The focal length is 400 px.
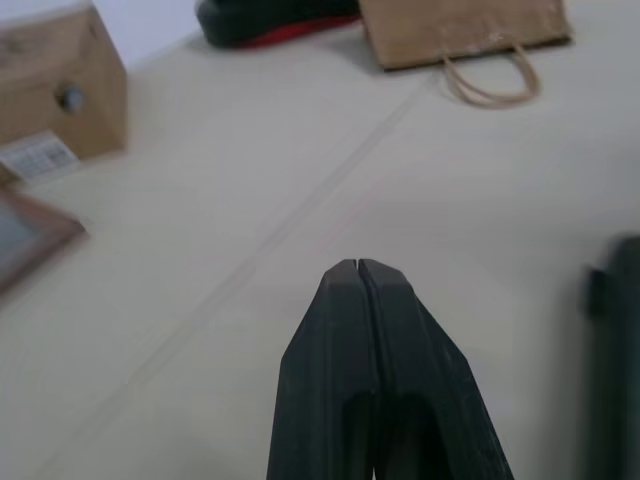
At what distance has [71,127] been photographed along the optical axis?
34.1 centimetres

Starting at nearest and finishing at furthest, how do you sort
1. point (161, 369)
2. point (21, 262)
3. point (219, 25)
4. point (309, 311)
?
point (309, 311), point (161, 369), point (21, 262), point (219, 25)

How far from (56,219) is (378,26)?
35.3cm

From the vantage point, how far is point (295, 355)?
67 millimetres

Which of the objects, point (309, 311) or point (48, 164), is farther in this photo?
point (48, 164)

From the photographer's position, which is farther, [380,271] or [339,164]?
[339,164]

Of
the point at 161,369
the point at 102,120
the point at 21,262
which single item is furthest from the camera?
the point at 102,120

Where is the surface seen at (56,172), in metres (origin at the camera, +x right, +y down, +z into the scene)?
(-0.243, -0.066, 0.362)

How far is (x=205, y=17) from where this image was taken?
502 millimetres

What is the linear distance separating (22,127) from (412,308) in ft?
1.268

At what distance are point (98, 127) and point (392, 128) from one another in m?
0.260

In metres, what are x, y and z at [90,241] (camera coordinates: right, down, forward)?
(-0.168, -0.001, 0.288)

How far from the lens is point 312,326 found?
7.0cm

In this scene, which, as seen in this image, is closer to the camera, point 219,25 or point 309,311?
point 309,311

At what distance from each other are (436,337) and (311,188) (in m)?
0.229

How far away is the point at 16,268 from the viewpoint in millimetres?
262

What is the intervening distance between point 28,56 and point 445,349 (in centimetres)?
44.8

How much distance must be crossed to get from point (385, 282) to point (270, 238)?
0.187 metres

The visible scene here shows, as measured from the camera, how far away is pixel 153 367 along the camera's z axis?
0.205 m

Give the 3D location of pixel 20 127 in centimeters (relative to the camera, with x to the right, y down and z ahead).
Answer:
(-25.1, -9.7, 32.7)

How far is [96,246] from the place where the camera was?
0.283m

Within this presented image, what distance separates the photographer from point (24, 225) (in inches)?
11.43

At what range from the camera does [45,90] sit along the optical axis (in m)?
0.320
